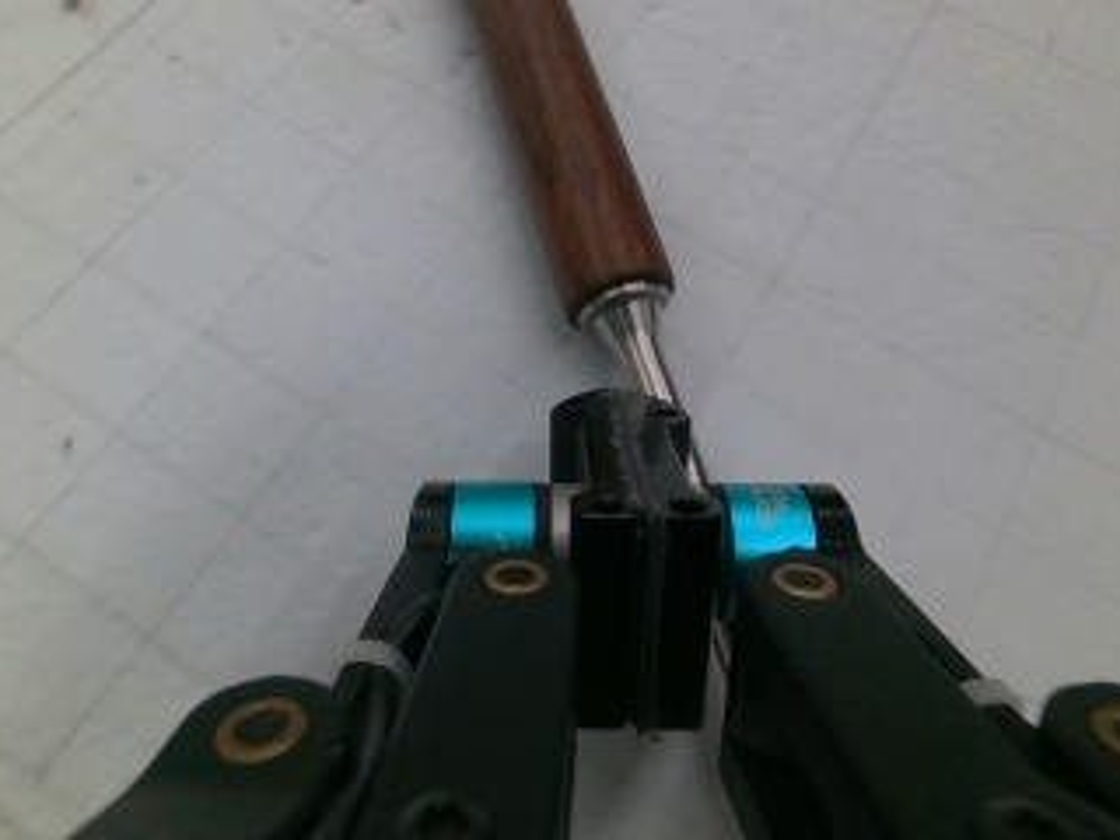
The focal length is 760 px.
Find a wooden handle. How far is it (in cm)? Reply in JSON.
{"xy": [603, 246], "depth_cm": 11.3}
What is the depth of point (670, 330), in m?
0.123
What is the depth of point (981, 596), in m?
0.110
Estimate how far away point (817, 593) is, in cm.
6.5
